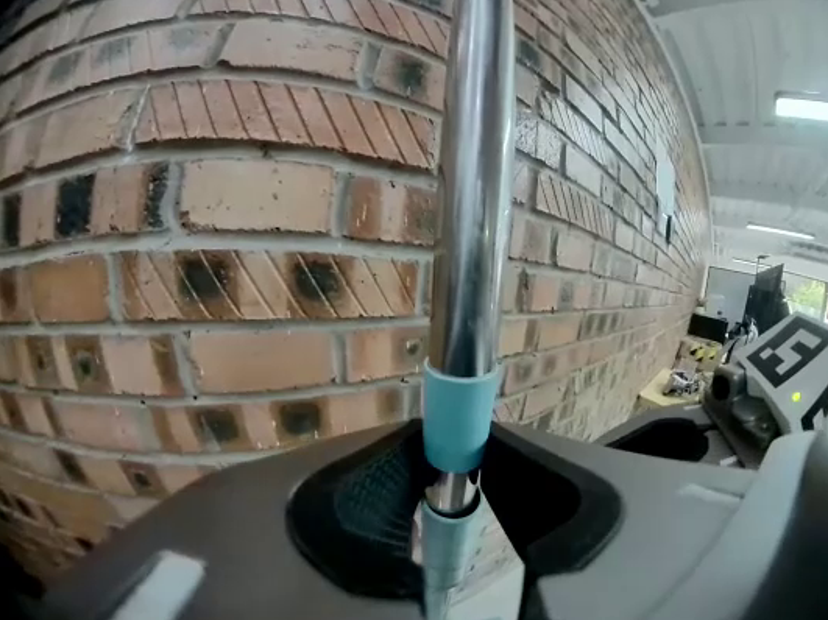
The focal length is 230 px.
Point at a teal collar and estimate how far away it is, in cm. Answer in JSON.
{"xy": [457, 419], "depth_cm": 7.4}
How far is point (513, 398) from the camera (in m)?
0.317
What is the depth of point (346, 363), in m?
0.184
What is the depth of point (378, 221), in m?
0.171
